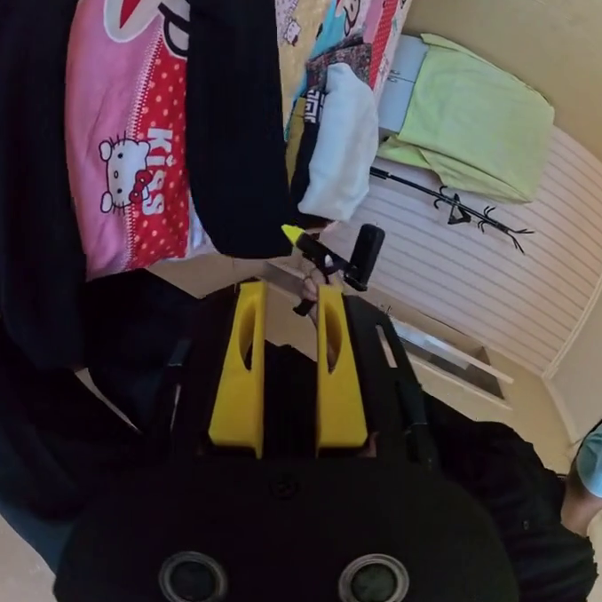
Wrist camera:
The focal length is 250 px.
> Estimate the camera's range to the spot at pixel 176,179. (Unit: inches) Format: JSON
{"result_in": 9.2}
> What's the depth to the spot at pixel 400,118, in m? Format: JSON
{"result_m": 1.078}
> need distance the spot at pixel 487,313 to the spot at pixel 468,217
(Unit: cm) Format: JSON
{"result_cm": 74.4}
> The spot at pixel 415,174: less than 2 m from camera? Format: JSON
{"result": true}
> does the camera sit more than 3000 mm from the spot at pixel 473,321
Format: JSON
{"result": false}
